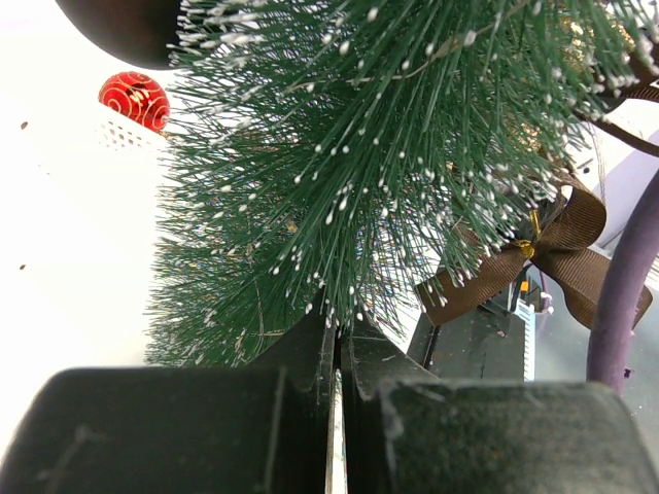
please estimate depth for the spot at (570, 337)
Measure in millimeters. 580mm
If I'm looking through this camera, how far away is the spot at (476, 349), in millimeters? 479mm
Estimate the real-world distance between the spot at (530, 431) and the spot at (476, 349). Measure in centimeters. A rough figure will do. 49cm
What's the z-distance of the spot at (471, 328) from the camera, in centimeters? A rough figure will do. 50cm
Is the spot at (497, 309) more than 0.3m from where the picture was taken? yes
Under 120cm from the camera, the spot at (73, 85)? yes
